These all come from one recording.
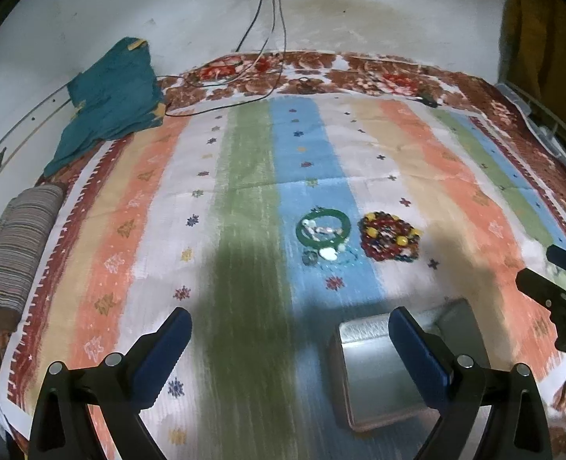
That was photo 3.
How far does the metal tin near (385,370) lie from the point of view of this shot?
19.9 cm
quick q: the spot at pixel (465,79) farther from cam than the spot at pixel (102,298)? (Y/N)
Y
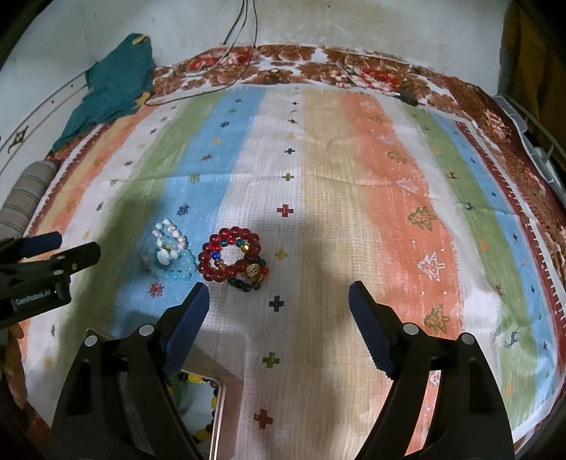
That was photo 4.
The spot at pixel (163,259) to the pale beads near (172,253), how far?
1.6 cm
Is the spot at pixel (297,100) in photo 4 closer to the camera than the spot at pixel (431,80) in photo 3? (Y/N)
Y
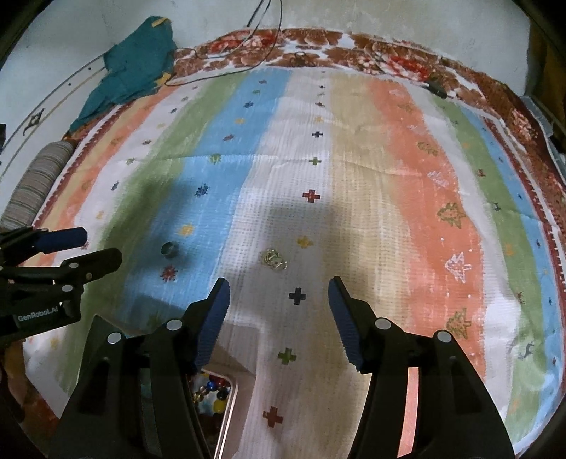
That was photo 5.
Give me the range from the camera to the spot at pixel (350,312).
8.6 cm
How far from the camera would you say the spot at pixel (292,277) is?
20.2 cm
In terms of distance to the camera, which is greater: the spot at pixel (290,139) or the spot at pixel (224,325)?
the spot at pixel (290,139)
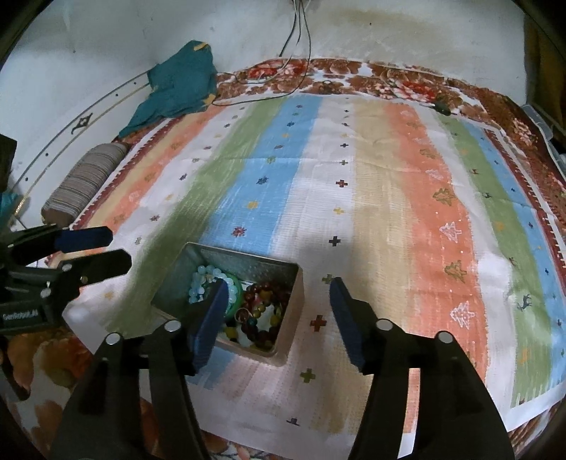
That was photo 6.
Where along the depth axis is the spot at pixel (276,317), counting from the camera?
22.9 cm
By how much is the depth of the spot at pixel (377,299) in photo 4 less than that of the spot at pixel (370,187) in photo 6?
12.9 cm
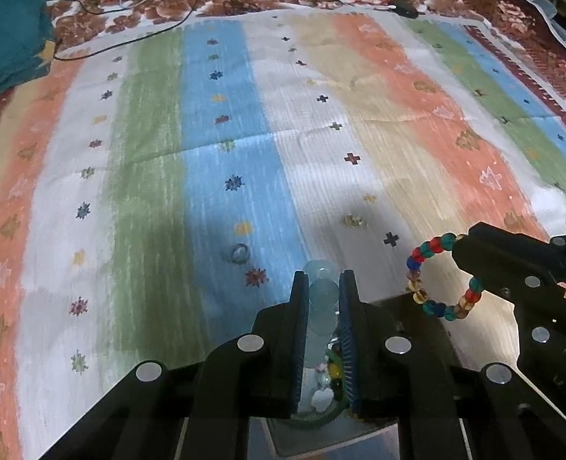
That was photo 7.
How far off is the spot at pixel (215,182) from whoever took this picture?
36.5 cm
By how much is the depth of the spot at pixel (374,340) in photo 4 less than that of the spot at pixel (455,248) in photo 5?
12.3 cm
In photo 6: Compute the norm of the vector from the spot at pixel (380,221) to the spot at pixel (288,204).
14.3 cm
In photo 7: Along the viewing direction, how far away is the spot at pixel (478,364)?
24.5 cm
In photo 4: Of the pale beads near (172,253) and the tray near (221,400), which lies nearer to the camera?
the tray
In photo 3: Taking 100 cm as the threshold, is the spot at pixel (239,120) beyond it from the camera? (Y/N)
N
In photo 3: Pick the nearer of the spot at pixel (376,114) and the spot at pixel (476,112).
the spot at pixel (376,114)
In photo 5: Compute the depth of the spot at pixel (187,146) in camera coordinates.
32.3 cm
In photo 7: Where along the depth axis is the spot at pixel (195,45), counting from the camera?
52.9 cm
